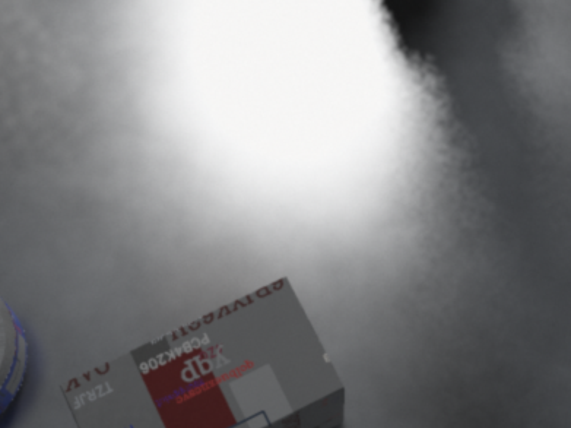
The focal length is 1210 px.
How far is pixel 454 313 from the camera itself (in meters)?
0.666

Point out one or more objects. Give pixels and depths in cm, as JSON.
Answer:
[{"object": "box", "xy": [206, 402], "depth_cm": 57.3}]

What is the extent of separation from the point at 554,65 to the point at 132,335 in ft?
0.969

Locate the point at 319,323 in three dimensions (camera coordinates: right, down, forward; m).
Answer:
(0.019, 0.060, 0.667)

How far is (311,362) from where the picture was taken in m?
0.578

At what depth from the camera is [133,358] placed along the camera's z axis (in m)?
0.582

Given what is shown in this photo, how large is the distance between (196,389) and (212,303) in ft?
0.340

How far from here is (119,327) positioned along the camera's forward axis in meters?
0.670

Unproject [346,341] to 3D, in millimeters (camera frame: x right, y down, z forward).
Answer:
(34, 70, 662)

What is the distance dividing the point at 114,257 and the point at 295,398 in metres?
0.164

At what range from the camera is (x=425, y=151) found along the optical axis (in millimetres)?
702

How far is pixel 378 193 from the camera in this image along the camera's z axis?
0.694 meters

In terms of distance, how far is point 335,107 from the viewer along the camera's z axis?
715 millimetres

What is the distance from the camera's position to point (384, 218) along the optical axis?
688 millimetres
